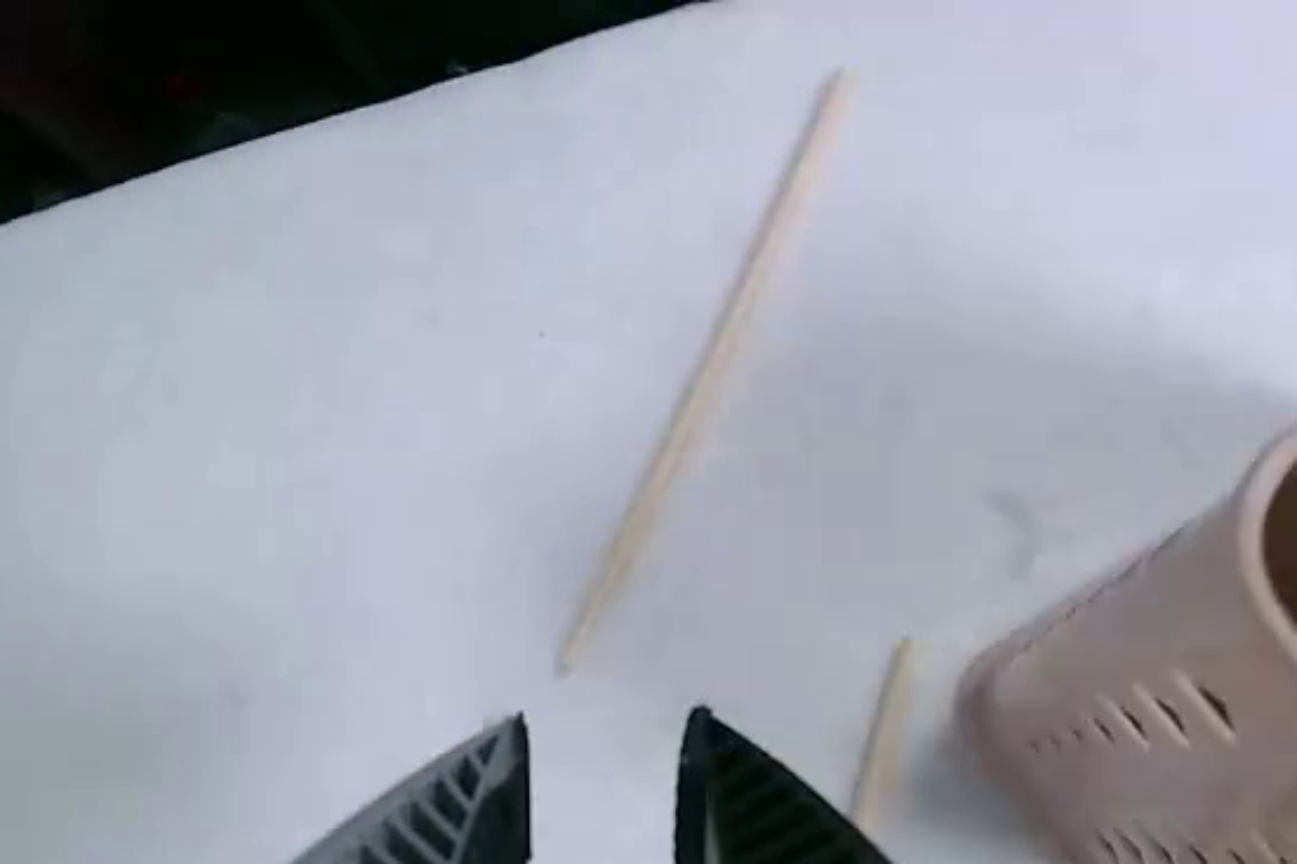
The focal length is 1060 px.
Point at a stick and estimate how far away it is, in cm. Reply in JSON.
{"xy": [808, 165], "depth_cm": 31.0}
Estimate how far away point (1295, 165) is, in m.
0.295
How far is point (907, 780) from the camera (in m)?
0.269
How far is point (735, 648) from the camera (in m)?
0.282
